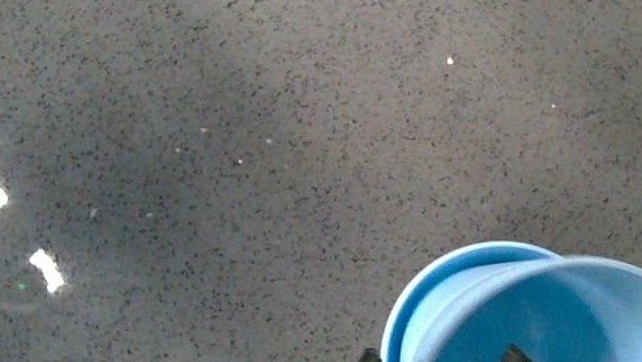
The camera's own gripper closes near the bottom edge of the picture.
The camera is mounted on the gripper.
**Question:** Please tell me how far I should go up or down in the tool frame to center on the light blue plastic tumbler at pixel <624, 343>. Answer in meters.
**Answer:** 0.027 m down

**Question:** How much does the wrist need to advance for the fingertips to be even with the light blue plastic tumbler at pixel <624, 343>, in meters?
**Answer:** 0.036 m

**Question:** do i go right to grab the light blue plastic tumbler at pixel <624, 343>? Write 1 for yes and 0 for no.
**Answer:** 1

